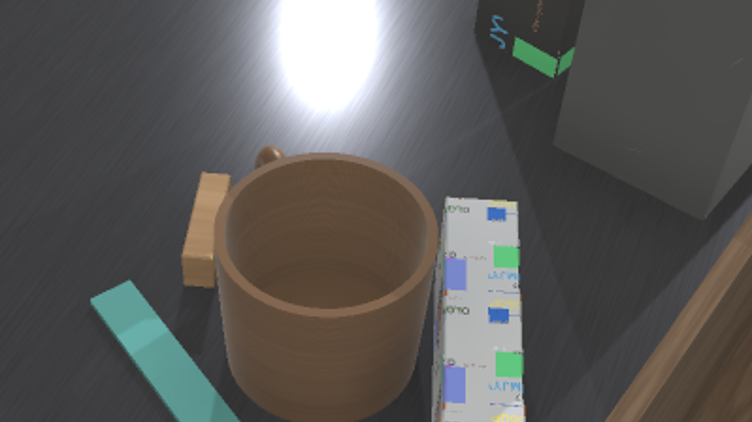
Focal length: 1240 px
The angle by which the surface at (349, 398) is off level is 87 deg.
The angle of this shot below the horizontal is 46 deg.
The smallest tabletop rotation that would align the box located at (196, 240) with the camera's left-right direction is 86 deg.
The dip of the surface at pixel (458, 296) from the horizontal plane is 0 deg.
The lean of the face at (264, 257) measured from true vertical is 2 deg.
